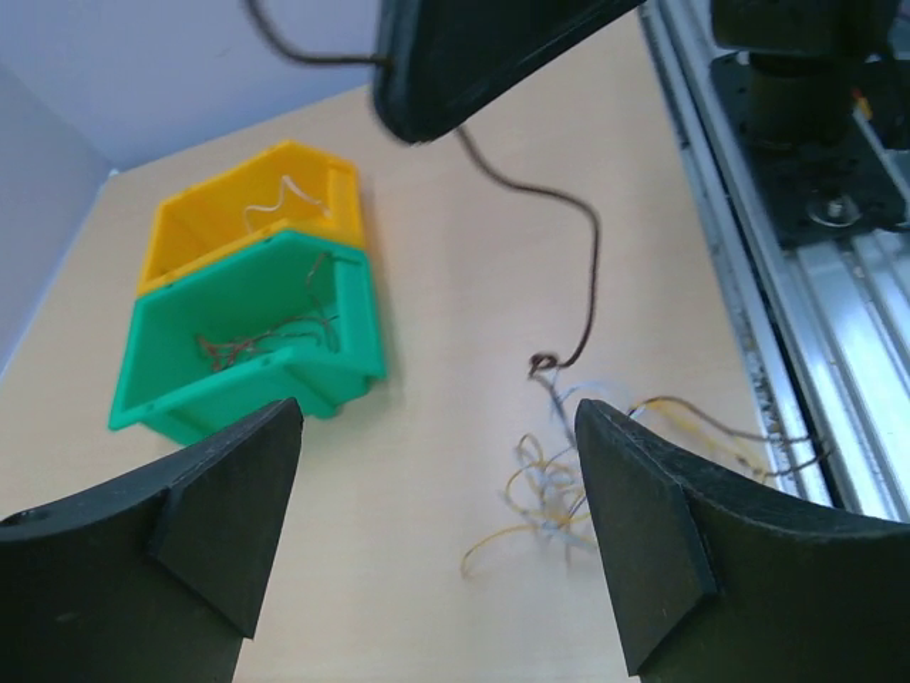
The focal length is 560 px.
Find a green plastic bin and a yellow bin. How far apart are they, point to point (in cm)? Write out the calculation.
Green plastic bin: pixel (295, 276), depth ≈ 43.7 cm
Yellow bin: pixel (299, 188), depth ≈ 50.2 cm
Gap across the image ≈ 9.0 cm
Depth gap = 50.2 - 43.7 = 6.5 cm
Total distance = √(gap across the image² + depth gap²) = √(9.0² + 6.5²) = 11.1 cm
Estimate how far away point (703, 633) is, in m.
0.074
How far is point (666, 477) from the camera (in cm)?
9.0
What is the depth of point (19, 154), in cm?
66.3
